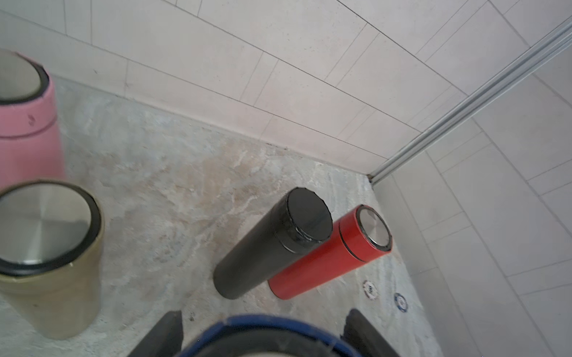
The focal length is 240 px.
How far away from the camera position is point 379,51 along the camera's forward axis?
21.14 inches

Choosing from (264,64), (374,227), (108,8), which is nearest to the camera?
(374,227)

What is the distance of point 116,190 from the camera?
36.6 centimetres

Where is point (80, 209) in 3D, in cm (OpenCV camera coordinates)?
(-13.4, 1.9, 14.7)

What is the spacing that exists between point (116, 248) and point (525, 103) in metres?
0.870

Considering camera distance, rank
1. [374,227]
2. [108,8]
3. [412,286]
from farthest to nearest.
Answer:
[412,286] → [108,8] → [374,227]

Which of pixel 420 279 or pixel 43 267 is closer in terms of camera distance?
pixel 43 267

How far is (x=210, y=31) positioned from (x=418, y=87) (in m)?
0.501

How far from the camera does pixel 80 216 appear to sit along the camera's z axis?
0.474 ft

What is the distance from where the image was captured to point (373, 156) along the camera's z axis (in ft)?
2.664

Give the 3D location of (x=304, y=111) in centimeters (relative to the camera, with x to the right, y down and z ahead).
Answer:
(4.2, -15.8, 62.4)

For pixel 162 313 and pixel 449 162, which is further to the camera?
pixel 449 162

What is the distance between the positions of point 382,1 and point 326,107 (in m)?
0.226

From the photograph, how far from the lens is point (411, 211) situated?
768 millimetres

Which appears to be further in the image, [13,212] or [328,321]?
[328,321]

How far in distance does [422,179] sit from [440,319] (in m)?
0.347

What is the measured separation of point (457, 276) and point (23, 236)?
0.798 meters

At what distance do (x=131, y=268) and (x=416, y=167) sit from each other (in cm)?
77.7

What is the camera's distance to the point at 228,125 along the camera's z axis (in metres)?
0.606

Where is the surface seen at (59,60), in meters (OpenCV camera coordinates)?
(-0.421, -0.206, 0.413)

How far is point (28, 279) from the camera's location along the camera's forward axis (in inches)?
4.93

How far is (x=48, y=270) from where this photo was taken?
12.8 centimetres

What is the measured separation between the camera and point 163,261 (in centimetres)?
35.3
